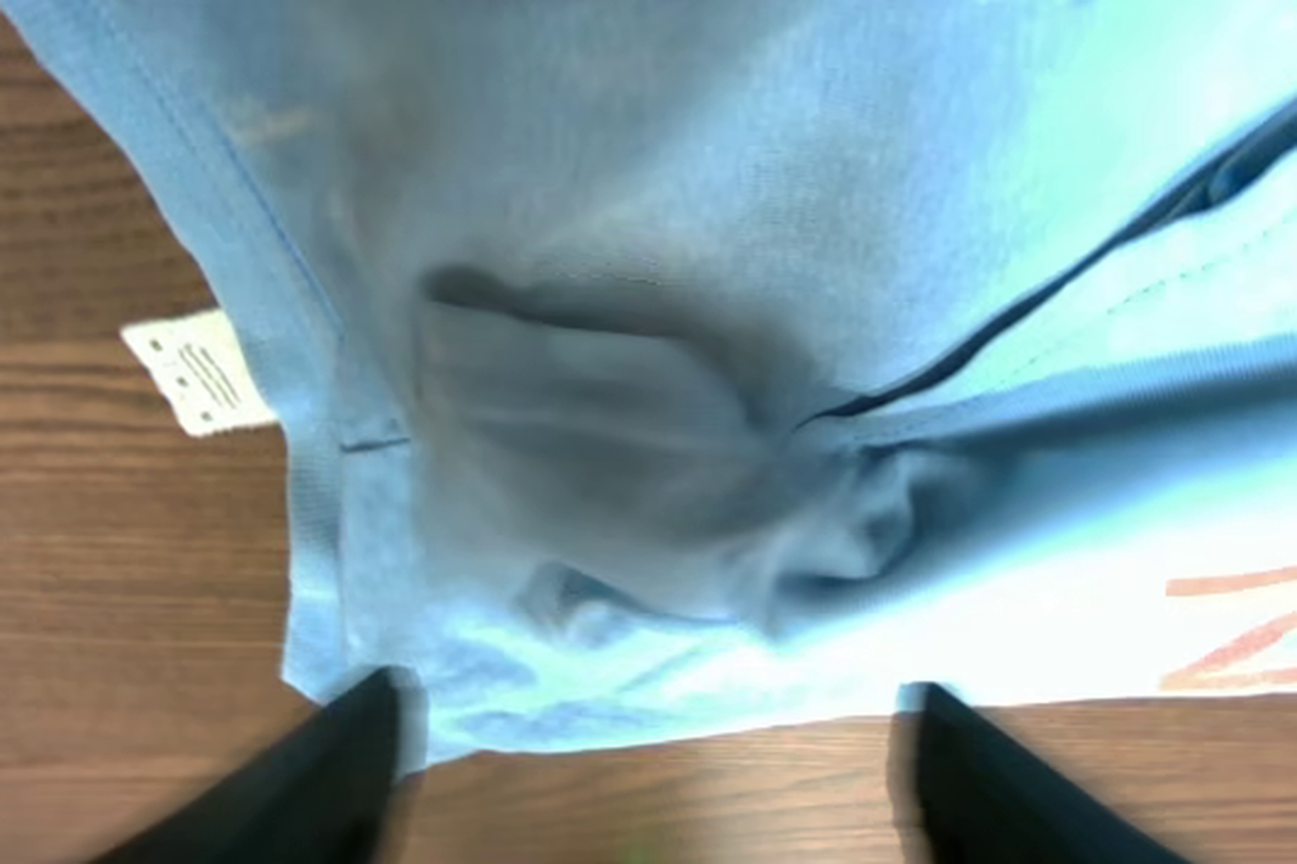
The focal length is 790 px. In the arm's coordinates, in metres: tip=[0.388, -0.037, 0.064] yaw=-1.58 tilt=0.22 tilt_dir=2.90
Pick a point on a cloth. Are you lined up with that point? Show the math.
Cloth: at (733, 283)
Where the gripper would land: (675, 411)
Error right in the picture: about 0.009 m
Error up in the picture: about 0.023 m
Picture right, in the arm's axes = (cos(yaw), sin(yaw)) = (cos(-1.58), sin(-1.58)) = (-0.009, -1.000)
Picture up, in the arm's axes = (-sin(yaw), cos(yaw)) = (1.000, -0.009)
Move = error right * picture right + error up * picture up = 0.009 * (-0.009, -1.000) + 0.023 * (1.000, -0.009) = (0.023, -0.009) m
New position = tip + move = (0.388, -0.037) + (0.023, -0.009) = (0.411, -0.046) m
Length of the move = sqrt(0.023^2 + (-0.009)^2) = 0.025 m
Lined up (within 0.02 m)? 0.025 >= 0.02, so no
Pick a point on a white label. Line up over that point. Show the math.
White label: at (198, 383)
Where the gripper would land: (675, 411)
Error right in the picture: about -0.096 m
Error up in the picture: about -0.005 m, after correcting for the viewing angle (in raw pixels, the point is above the landing spot)
Picture right, in the arm's axes = (cos(yaw), sin(yaw)) = (cos(-1.58), sin(-1.58)) = (-0.009, -1.000)
Picture up, in the arm's axes = (-sin(yaw), cos(yaw)) = (1.000, -0.009)
Move = error right * picture right + error up * picture up = -0.096 * (-0.009, -1.000) + (-0.005) * (1.000, -0.009) = (-0.004, 0.096) m
New position = tip + move = (0.388, -0.037) + (-0.004, 0.096) = (0.384, 0.059) m
Length of the move = sqrt((-0.004)^2 + 0.096^2) = 0.096 m
Lined up before moving (within 0.02 m)? 0.096 >= 0.02, so no
